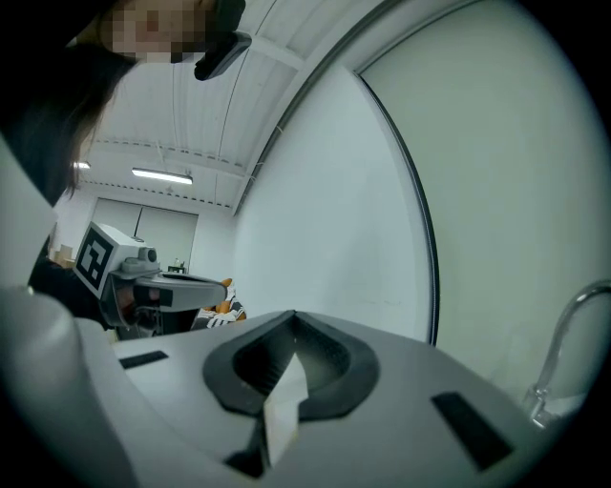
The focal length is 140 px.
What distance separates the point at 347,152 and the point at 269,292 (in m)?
0.96

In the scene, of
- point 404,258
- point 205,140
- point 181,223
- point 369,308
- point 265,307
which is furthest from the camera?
point 181,223

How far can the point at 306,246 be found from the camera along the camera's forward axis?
2.200 ft

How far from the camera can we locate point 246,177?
2.18 meters

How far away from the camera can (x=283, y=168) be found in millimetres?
1150

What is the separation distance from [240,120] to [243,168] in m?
0.90

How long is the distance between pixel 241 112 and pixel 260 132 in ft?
1.16

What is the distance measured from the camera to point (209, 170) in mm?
1967

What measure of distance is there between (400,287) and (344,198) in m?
0.35

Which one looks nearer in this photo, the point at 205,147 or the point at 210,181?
the point at 205,147

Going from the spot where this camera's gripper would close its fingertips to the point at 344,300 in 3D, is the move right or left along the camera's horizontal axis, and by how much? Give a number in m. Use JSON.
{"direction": "right", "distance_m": 0.151}

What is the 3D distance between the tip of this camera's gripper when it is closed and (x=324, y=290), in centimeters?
44.9

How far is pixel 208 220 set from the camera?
3284 mm

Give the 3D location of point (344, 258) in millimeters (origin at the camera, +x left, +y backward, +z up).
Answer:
(-148, -467, -58)

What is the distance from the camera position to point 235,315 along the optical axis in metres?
1.38

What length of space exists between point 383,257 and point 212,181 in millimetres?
3138

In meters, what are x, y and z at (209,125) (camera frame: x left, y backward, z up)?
(1.139, -1.333, 1.470)

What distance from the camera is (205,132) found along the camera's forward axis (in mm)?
1432

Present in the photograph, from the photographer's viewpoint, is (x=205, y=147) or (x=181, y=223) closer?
(x=205, y=147)

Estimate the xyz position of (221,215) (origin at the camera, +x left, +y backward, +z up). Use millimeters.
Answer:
(2053, -3491, 676)

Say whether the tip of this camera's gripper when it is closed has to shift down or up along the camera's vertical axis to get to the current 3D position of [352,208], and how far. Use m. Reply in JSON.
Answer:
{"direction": "up", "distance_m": 0.166}

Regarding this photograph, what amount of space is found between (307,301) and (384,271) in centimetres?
36.9

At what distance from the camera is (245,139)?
1631 millimetres

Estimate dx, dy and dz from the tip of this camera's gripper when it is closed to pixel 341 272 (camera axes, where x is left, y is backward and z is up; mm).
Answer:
(-146, -361, -51)

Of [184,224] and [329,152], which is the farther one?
[184,224]

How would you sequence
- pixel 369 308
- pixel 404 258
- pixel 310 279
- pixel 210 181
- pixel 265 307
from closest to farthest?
pixel 404 258 < pixel 369 308 < pixel 310 279 < pixel 265 307 < pixel 210 181

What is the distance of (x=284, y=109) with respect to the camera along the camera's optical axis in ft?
3.62
